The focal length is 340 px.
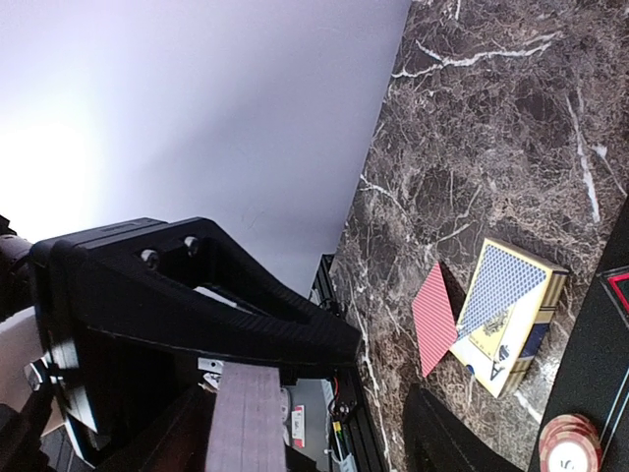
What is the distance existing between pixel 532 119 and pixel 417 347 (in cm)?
23.0

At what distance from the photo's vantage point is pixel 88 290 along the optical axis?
0.245 feet

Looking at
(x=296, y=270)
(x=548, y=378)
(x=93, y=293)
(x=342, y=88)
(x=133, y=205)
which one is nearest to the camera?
(x=93, y=293)

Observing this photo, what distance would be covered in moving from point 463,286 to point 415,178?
0.14m

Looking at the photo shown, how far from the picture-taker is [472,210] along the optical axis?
0.842ft

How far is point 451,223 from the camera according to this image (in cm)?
28.4

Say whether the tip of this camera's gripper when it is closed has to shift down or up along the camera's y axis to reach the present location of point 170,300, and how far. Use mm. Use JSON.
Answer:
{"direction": "up", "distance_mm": 36}

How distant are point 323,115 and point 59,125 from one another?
1.465ft

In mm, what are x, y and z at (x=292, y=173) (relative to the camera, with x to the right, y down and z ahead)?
(-21, -102, 540)

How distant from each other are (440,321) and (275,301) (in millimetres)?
198

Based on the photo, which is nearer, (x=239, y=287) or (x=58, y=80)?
(x=239, y=287)

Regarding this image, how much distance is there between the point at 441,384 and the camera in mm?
259

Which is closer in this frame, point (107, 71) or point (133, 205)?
point (107, 71)

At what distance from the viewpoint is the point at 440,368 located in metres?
0.27

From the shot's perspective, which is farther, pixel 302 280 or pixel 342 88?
pixel 302 280

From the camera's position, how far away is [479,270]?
0.707ft

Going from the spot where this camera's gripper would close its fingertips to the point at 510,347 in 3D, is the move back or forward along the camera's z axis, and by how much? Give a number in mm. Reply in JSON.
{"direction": "forward", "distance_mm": 80}

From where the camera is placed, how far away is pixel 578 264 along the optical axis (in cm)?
15.2

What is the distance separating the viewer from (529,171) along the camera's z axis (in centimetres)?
19.7

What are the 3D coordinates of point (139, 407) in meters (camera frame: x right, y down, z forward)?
(-0.065, 0.067, 0.109)

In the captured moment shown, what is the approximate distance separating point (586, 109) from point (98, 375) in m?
0.28

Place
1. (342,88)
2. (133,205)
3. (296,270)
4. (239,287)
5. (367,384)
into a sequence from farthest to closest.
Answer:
(296,270) → (133,205) → (342,88) → (367,384) → (239,287)

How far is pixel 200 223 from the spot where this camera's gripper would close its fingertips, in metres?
0.07

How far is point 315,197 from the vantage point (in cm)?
56.8

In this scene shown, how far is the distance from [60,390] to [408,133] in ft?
1.31

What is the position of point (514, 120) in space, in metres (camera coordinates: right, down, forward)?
(0.158, -0.088, 0.211)

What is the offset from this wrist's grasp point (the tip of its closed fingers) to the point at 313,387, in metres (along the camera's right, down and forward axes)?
(0.014, 0.233, 0.499)
